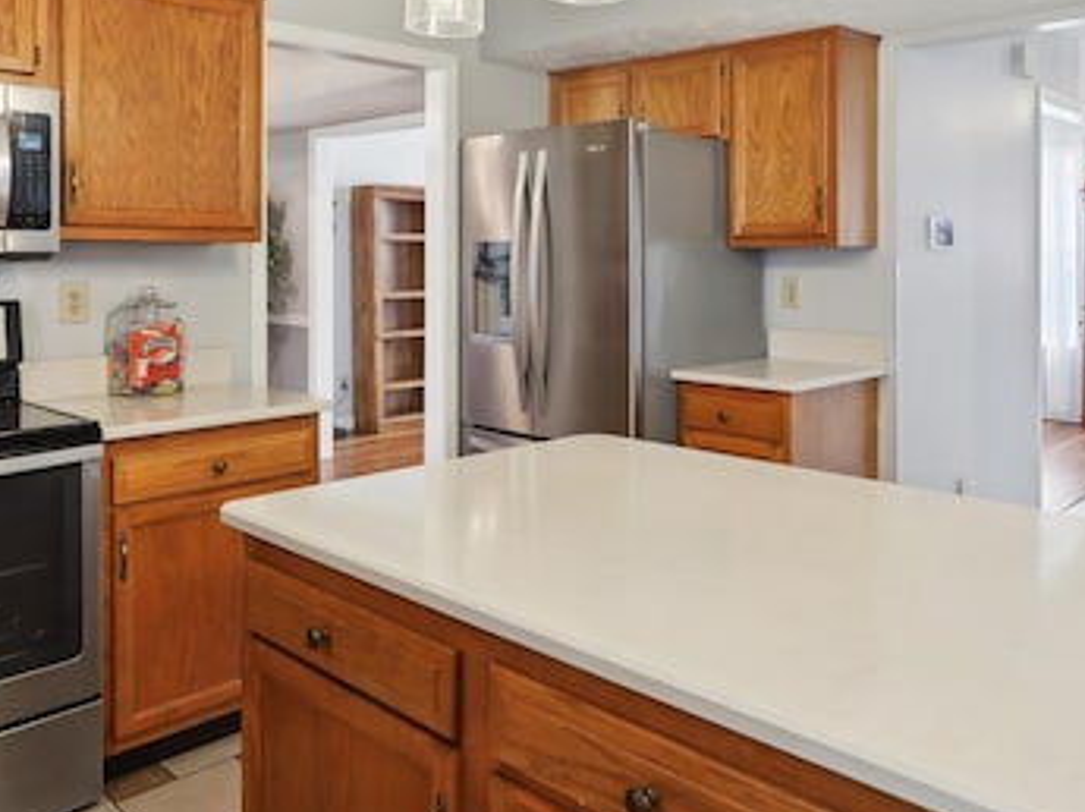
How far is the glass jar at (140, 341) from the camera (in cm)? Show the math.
Edges: (147, 287), (147, 395)
Actual span: about 32.3 cm
Span in pixels = 395 - 287 = 108 px
Focal length: about 1010 px
Depth = focal length * actual span / span in pixels = 1010 * 32.3 / 108 = 302.1 cm
